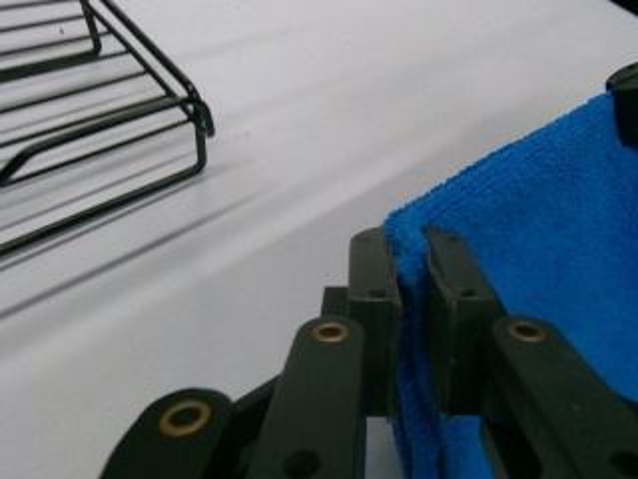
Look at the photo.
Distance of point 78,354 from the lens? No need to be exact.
157 millimetres.
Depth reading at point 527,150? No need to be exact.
123 millimetres.
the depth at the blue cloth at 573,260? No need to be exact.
150 millimetres.
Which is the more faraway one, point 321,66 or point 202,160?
Point 321,66.
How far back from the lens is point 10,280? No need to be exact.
171 millimetres.
